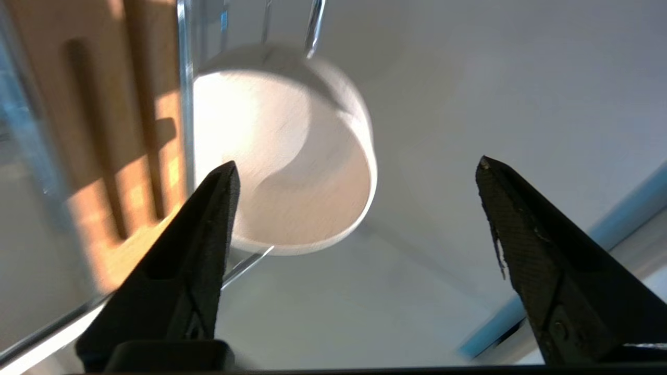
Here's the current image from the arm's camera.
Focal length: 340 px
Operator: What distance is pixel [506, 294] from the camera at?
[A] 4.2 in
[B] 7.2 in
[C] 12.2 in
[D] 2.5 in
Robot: C
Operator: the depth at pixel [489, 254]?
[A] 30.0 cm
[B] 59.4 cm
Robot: A
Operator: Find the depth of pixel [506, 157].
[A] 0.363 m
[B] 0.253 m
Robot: B
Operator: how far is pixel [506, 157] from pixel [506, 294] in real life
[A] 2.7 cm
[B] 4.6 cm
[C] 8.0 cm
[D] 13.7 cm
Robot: D
